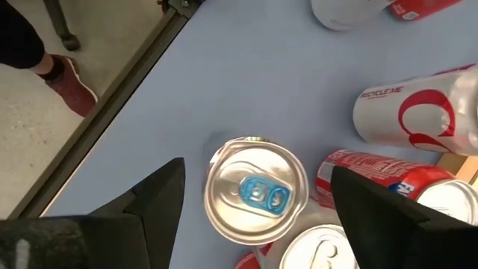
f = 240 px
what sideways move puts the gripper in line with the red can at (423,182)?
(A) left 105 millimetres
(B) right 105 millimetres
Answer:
(B) right 105 millimetres
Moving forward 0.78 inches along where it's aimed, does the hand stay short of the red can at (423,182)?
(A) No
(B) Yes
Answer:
(B) Yes
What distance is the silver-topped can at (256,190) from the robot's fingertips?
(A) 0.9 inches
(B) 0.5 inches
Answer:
(B) 0.5 inches
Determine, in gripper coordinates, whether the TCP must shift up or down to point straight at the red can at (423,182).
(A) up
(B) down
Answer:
(B) down
